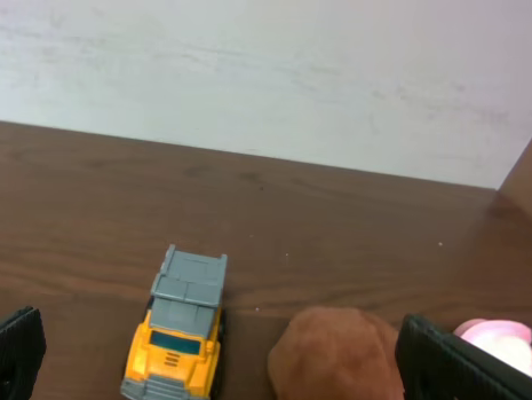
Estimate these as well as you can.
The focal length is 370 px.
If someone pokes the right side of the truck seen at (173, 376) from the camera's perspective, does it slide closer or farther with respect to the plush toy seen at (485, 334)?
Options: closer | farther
farther
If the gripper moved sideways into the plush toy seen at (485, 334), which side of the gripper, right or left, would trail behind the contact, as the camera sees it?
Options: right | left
left
